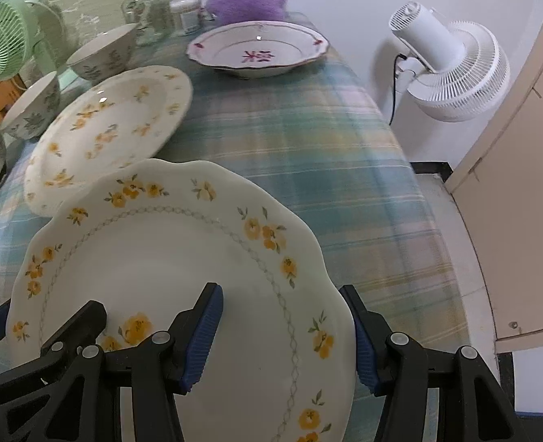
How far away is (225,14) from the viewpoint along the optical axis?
0.31 metres

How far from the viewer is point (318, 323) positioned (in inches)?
3.64

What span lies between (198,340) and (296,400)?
49 mm

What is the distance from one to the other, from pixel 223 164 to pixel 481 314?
1199mm

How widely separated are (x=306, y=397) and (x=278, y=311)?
0.04m

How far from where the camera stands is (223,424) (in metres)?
0.09

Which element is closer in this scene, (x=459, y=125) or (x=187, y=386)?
(x=187, y=386)

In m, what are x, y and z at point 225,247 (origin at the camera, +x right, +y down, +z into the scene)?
(-0.024, 0.014, 0.127)

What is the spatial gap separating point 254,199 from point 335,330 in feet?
0.23

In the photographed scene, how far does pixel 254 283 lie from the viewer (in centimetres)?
11.8

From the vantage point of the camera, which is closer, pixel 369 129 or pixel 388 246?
pixel 388 246

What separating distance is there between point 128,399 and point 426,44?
0.62 metres

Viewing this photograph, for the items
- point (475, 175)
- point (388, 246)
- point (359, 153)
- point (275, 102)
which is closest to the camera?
point (388, 246)

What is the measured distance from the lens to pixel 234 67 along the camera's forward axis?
21.1cm

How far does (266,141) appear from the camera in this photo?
20.4 centimetres

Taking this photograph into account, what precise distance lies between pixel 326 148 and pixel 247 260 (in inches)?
4.91

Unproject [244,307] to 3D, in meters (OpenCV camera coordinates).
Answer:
(-0.013, 0.042, 0.115)

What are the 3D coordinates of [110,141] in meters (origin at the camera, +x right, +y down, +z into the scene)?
(-0.164, -0.081, 0.208)

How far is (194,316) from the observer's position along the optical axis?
8.9 centimetres

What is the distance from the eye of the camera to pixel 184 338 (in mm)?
77

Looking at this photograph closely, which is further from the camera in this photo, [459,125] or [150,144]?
[459,125]

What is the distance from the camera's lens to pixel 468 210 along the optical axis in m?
0.91

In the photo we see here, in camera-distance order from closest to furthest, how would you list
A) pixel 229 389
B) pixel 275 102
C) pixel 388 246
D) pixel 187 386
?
1. pixel 187 386
2. pixel 229 389
3. pixel 388 246
4. pixel 275 102
